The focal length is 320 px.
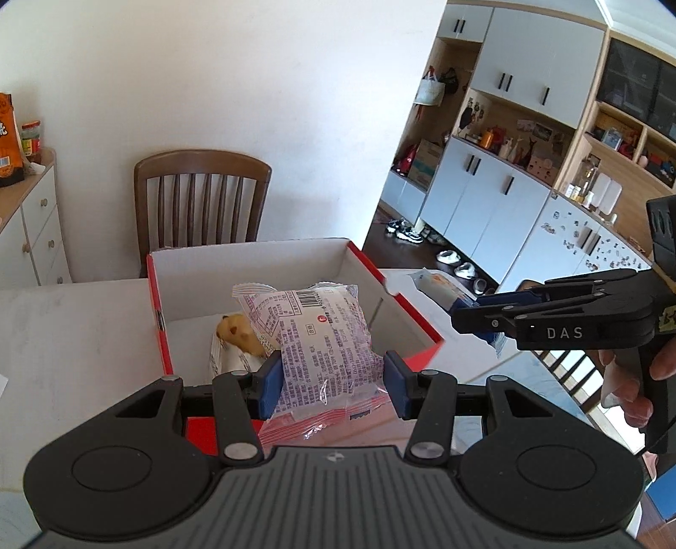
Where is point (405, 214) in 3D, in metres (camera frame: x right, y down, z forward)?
(0.635, -0.563, 2.915)

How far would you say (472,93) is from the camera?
212.6 centimetres

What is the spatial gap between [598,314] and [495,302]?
4.22 inches

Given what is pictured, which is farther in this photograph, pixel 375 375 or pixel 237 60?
pixel 237 60

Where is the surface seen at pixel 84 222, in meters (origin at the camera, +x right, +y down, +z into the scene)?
(-0.858, -0.184, 0.813)

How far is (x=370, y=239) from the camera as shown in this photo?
2.586 meters

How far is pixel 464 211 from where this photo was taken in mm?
2340

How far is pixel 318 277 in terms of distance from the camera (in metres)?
0.477

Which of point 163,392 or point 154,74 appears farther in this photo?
point 154,74

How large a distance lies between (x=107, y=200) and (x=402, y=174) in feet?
8.408

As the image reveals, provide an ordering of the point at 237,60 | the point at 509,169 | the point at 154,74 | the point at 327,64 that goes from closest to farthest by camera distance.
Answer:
1. the point at 154,74
2. the point at 237,60
3. the point at 327,64
4. the point at 509,169

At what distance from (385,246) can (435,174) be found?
0.765m

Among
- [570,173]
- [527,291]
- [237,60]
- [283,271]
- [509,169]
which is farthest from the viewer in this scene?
[509,169]

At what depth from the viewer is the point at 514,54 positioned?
165.0cm

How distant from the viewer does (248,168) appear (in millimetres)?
966

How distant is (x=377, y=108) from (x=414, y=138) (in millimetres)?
1928

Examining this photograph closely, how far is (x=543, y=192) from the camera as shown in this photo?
68.45 inches

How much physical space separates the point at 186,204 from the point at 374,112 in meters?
0.771

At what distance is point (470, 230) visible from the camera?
2.314 m

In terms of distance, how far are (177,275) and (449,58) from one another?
326.0cm

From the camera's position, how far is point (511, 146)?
85.27 inches

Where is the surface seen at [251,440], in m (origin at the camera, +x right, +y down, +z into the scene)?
(-0.019, 0.037, 0.062)

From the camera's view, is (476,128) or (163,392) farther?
(476,128)
